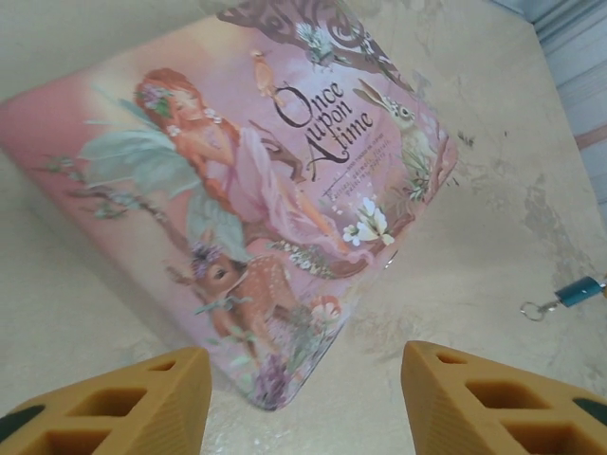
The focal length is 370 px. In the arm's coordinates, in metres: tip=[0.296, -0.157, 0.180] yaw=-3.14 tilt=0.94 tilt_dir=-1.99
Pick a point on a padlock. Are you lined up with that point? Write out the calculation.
Padlock: pixel (578, 291)
Going straight down, the gripper lands at: (209, 362)
Gap right in the image ≈ 0.238 m
Gap up in the image ≈ 0.049 m
Image right, in the arm's axes = (cos(yaw), sin(yaw)) = (cos(-3.14), sin(-3.14)) = (-1.000, -0.002)
Image up, in the arm's axes = (-sin(yaw), cos(yaw)) = (0.002, -1.000)
Move = gap right × image right + gap up × image up = 0.238 × (-1.000, -0.002) + 0.049 × (0.002, -1.000) = (-0.238, -0.049) m
Goal = tip + move = (0.296, -0.157) + (-0.238, -0.049) = (0.058, -0.206) m
Distance to move = √((-0.238)² + (-0.049)²) = 0.243 m
Lined up (within 0.02 m)? 0.243 ≥ 0.02, so no
